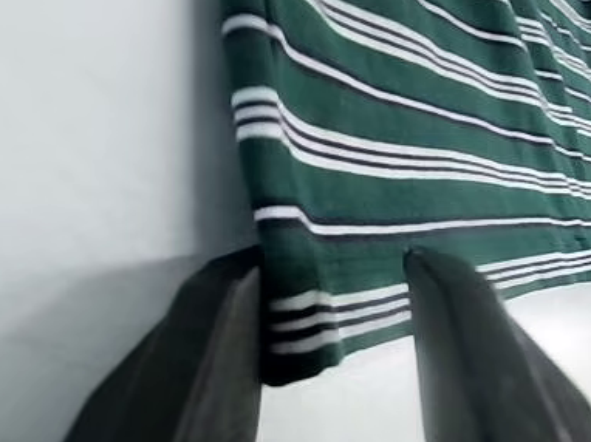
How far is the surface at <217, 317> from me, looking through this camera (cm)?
About 6.9 cm.
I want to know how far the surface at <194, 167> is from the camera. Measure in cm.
About 9.9 cm.
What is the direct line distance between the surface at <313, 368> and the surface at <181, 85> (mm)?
About 64 mm.
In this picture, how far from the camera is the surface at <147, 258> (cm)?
About 9.1 cm.
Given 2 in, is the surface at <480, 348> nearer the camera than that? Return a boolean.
False
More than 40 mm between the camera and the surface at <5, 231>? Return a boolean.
True
